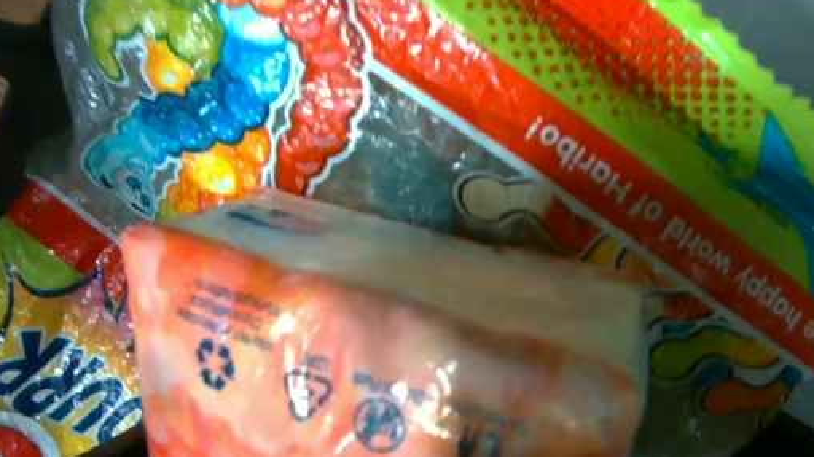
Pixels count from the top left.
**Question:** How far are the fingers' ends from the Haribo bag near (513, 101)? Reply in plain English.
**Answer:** From the end effector fingertips to the Haribo bag near (513, 101) it is 6.0 cm.

